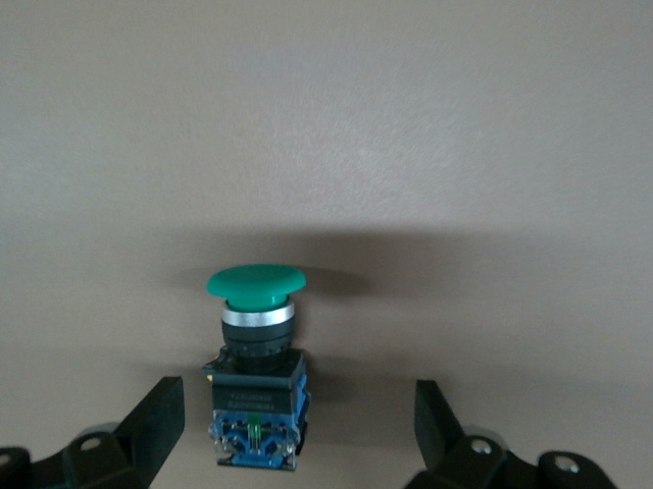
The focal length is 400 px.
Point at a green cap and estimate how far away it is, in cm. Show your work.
Location: (250, 287)
Edge pixels: (207, 287), (302, 287)
Apparent size = 302 - 207 = 95 px
Physical size ≈ 3.4 cm
Depth = focal length * physical size / apparent size = 400 * 3.4 / 95 = 14.3 cm
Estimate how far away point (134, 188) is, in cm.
17.4
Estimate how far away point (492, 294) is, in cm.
16.2
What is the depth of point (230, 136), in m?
0.167
